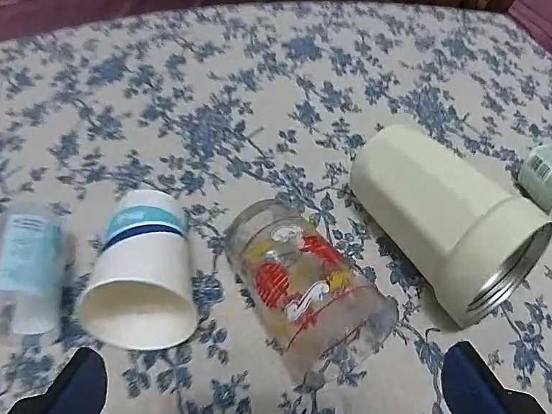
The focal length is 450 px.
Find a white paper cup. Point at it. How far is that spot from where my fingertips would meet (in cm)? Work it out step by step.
Where the fingertips would meet: at (274, 342), depth ~ 13.1 cm
White paper cup: at (137, 302), depth ~ 24.5 cm
Forward = object depth - fingertip depth = 24.5 - 13.1 = 11.4 cm
Right of the fingertips ~ -7.9 cm
Down from the fingertips ~ 0.9 cm
Total distance = sqrt(forward**2 + right**2 + down**2) = sqrt(11.4**2 + (-7.9)**2 + 0.9**2) = 13.9 cm
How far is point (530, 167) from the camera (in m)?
0.347
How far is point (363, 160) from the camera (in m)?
0.307
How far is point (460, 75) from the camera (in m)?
0.501
